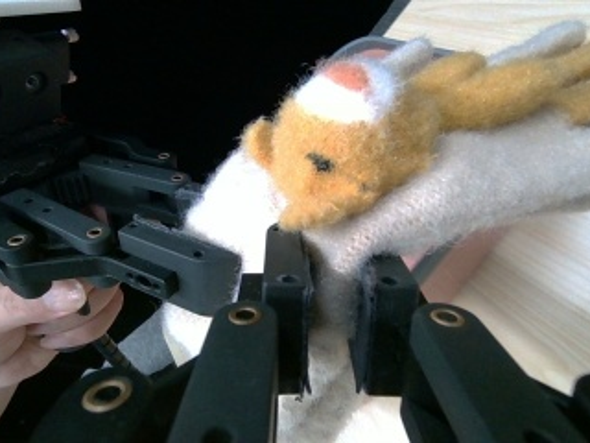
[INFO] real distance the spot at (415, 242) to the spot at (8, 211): 130 mm.
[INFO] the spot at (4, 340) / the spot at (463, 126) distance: 200 mm.
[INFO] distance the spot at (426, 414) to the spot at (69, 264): 107 mm.
